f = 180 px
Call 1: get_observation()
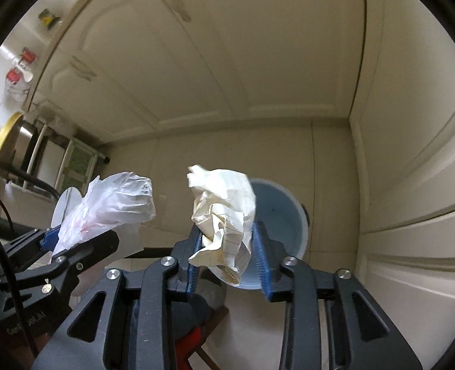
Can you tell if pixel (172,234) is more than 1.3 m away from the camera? no
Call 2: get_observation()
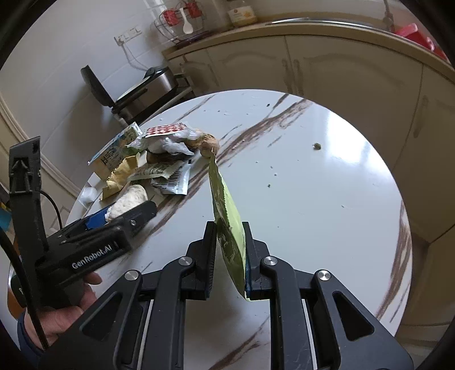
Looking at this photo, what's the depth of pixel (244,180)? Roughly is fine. roughly 0.18 m
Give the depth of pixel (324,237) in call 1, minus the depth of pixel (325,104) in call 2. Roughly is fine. 0.09 m
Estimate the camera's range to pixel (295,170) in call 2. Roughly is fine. roughly 0.16 m
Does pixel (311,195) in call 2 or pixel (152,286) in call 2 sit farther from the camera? pixel (311,195) in call 2
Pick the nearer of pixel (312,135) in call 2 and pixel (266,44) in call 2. pixel (312,135) in call 2
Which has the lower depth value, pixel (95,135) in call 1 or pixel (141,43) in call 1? pixel (141,43) in call 1
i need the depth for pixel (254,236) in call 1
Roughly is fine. roughly 0.10 m
